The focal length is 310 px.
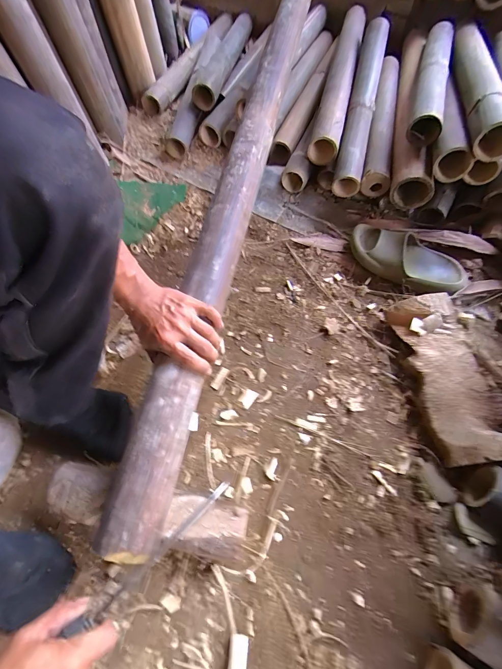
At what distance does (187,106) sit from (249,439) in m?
0.888

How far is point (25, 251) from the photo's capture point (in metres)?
0.200

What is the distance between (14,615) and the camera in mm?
394

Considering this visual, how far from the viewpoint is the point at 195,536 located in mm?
410

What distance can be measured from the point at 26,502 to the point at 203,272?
443 millimetres

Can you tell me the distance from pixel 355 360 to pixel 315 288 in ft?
0.569

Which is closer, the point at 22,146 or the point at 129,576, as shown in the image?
the point at 22,146

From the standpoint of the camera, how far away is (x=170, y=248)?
707mm

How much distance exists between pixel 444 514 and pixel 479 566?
0.223 feet

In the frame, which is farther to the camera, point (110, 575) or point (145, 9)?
point (145, 9)

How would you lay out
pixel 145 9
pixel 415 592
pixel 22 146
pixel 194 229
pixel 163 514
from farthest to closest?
pixel 145 9
pixel 194 229
pixel 415 592
pixel 163 514
pixel 22 146

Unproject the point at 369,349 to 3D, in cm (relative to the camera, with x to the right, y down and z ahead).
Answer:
(23.1, 2.8, 60.9)

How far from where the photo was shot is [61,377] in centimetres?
38.2

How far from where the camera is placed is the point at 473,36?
2.292 ft

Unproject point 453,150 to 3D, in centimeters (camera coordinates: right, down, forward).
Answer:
(35.9, -32.7, 55.7)

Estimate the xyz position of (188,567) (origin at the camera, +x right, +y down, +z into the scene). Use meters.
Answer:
(-0.088, 0.328, 0.441)

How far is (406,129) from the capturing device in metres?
0.642

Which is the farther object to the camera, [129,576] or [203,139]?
[203,139]

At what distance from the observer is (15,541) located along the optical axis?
1.315 ft

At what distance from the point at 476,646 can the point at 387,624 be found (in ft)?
0.326

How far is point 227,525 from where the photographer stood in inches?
16.56

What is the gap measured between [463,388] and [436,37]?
2.969 feet

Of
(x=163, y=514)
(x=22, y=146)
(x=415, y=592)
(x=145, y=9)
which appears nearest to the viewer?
(x=22, y=146)
